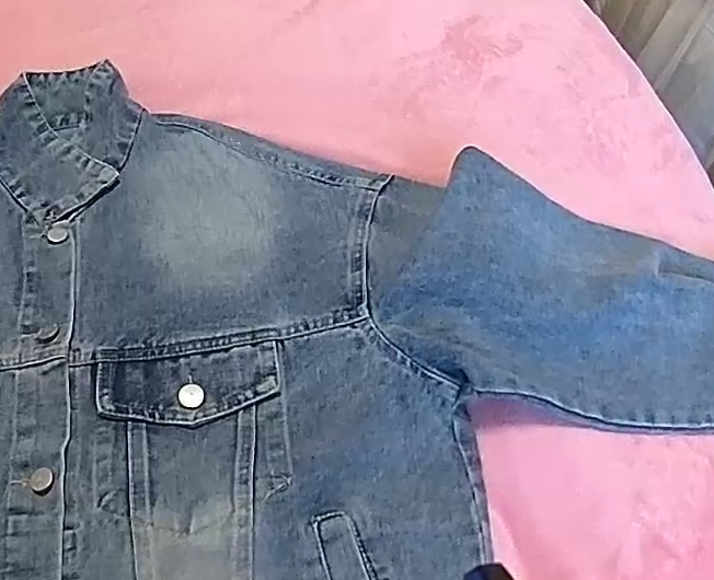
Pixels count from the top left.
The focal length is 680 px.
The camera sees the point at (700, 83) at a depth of 110.7 cm.
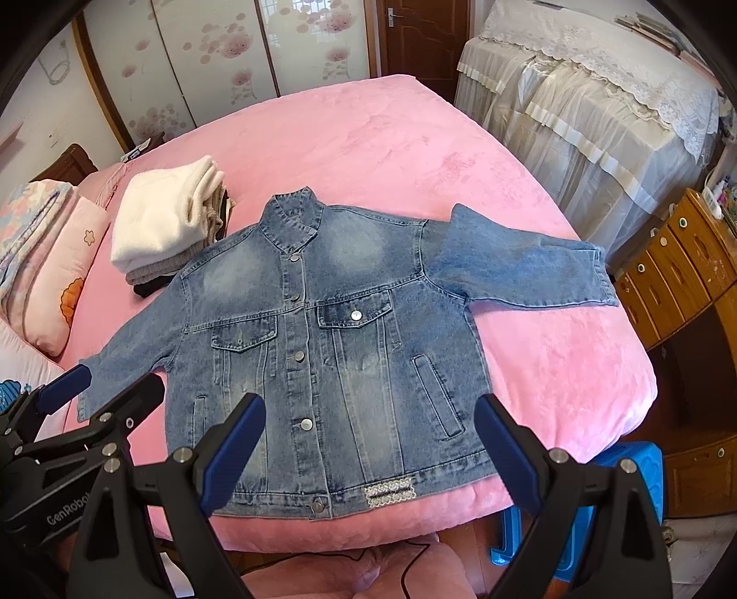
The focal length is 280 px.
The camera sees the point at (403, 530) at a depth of 31.0 cm.
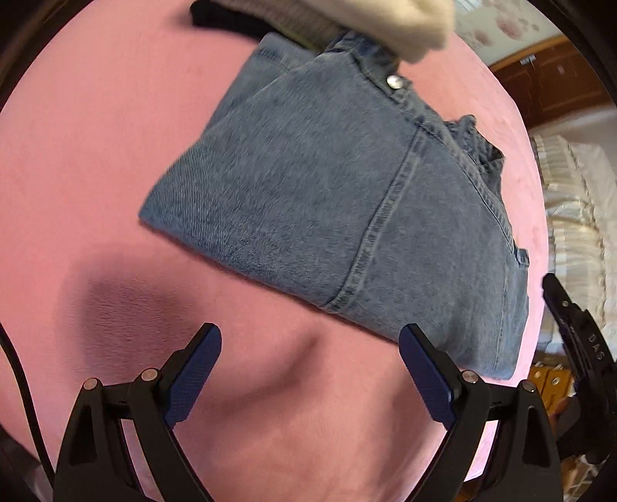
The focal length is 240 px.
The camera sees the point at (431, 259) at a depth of 17.3 cm.
